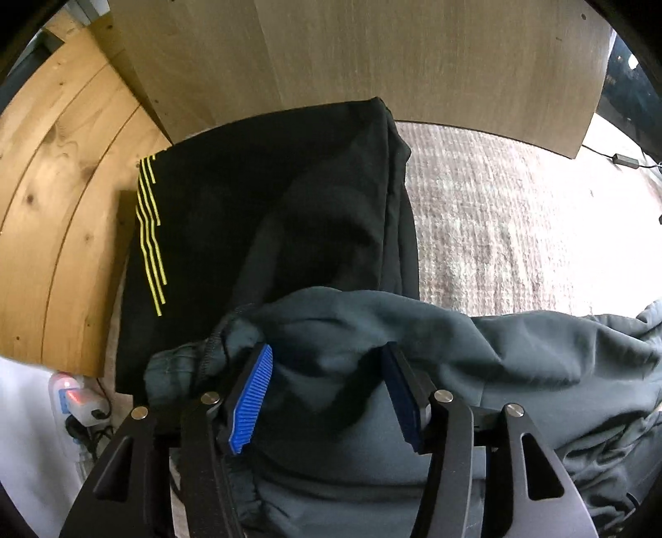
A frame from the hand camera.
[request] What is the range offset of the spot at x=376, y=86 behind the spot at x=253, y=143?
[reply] Depth difference is 0.031 m.
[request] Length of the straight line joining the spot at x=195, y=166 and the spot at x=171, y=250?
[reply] Roughly 0.074 m.
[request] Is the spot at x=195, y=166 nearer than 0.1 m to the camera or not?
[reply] no
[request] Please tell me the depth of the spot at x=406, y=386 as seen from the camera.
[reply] Its depth is about 0.080 m.
